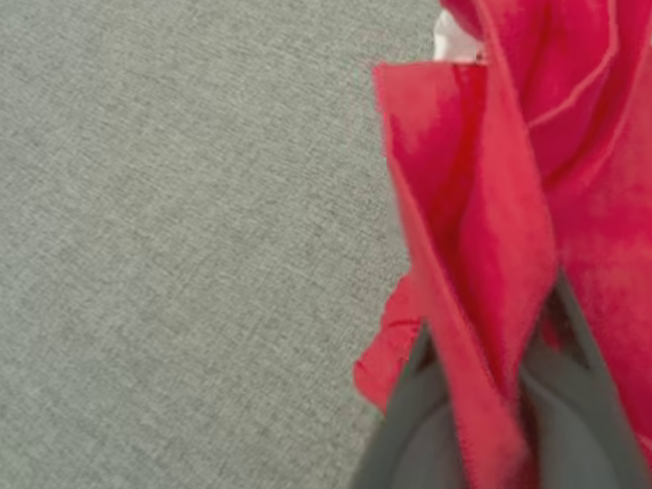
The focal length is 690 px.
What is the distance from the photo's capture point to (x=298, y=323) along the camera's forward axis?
187mm

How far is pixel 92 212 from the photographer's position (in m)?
0.232

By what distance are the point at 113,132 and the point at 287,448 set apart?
0.412ft

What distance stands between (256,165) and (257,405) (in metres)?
0.072

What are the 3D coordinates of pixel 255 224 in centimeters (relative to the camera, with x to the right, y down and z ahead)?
(-2.0, -0.6, 20.6)

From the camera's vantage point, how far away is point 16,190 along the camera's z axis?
0.821 feet

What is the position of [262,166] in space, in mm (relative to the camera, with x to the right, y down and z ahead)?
(-18, -23, 214)

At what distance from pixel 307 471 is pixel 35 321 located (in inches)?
3.95

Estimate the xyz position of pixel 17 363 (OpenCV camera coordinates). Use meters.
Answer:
(-0.086, 0.034, 0.220)

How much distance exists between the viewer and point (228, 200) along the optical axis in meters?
0.213

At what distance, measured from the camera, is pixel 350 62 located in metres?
0.218

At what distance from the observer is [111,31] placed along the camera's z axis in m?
0.267

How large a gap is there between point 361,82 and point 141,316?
3.64 inches

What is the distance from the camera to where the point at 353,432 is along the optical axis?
170 millimetres

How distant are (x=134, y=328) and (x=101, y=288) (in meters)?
0.019

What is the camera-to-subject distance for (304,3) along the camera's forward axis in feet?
0.777

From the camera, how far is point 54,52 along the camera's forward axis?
0.899ft
